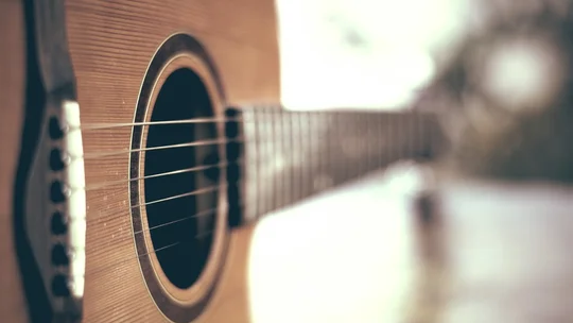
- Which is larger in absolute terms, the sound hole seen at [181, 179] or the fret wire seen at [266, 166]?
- The sound hole.
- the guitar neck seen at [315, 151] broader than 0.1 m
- No.
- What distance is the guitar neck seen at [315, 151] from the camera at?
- About 0.608 m.
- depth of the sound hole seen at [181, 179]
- About 0.479 m.
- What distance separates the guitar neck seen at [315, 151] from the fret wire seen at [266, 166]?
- About 0.062 m.
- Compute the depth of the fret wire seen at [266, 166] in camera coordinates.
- About 0.555 m.
